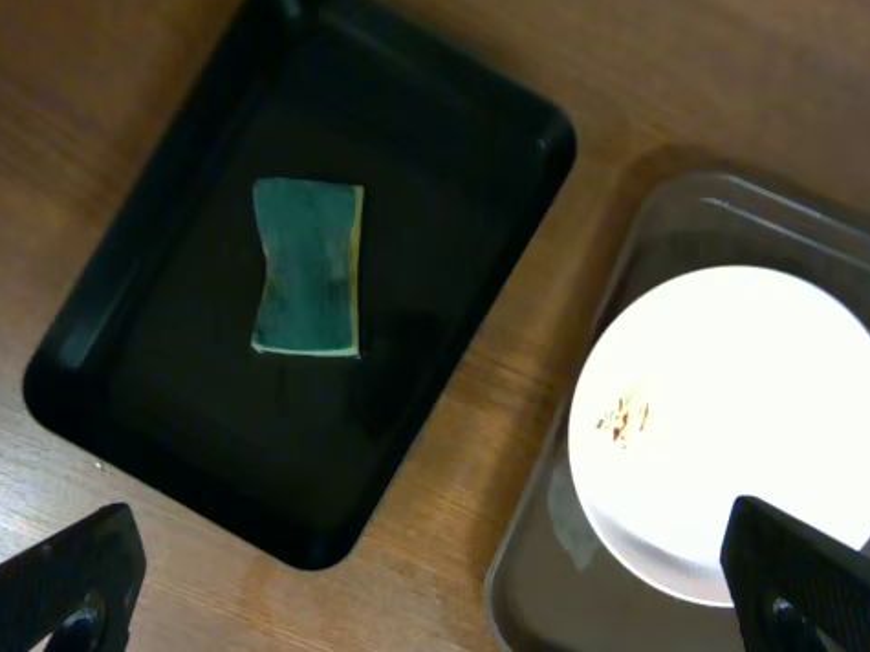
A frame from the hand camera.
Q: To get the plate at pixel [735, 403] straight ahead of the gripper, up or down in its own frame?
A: Down
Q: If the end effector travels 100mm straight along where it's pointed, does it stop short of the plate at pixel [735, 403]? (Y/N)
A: Y
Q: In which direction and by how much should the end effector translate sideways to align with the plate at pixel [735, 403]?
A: Right by 173mm
